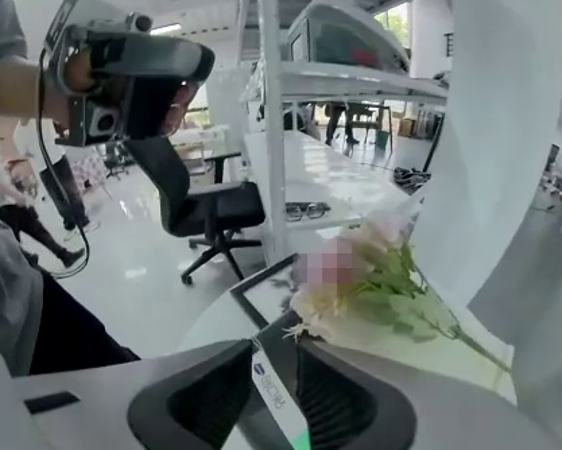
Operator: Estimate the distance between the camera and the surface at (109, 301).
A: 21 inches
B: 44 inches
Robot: B
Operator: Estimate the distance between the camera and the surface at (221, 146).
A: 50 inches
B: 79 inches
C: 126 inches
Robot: B
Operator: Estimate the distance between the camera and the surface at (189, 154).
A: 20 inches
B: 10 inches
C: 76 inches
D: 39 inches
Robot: C
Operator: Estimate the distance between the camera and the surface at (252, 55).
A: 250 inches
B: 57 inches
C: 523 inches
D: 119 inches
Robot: B
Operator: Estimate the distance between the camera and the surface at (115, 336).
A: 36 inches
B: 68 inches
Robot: A
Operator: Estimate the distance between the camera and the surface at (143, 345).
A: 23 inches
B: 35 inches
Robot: B
